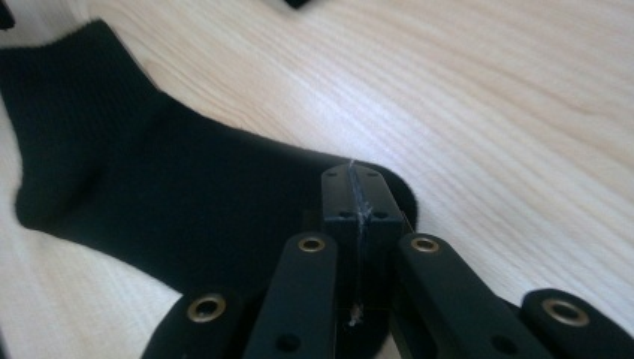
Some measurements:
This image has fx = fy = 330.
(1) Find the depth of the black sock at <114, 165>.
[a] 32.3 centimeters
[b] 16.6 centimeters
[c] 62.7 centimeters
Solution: b
